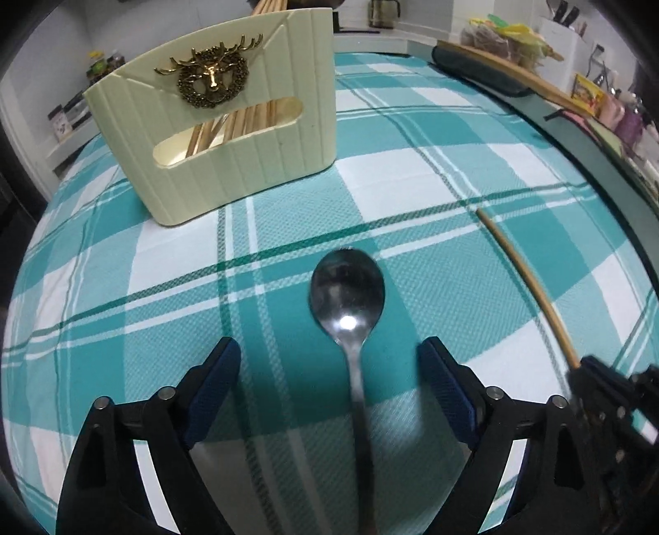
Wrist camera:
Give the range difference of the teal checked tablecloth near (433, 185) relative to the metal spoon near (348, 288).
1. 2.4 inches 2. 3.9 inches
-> 1
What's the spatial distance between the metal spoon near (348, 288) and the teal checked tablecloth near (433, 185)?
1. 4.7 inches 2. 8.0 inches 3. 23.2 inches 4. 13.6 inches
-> 1
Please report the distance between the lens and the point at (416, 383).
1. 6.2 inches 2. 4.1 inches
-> 2
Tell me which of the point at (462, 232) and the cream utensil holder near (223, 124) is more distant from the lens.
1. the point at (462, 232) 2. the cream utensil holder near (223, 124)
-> 1
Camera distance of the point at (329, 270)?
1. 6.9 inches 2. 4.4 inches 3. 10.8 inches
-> 2
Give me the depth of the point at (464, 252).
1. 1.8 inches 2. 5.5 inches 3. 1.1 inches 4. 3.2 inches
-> 2
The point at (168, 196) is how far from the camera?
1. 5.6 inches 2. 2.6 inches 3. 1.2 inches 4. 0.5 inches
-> 1
